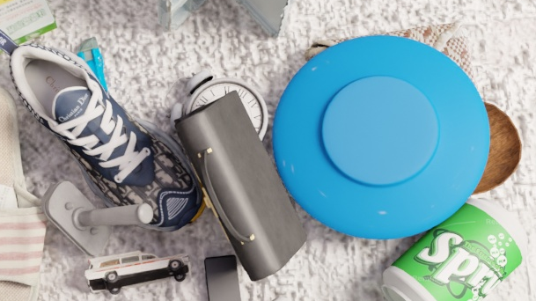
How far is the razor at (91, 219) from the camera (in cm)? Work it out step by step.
Opposite edges: (45, 193), (149, 223)
Real size parallel to the image plane: about 11.0 cm
Size in the image = sqrt((149 - 45)^2 + (223 - 193)^2) = 108 px
Focal length: about 810 px
Depth = focal length * real size / size in the image = 810 * 11.0 / 108 = 82.5 cm
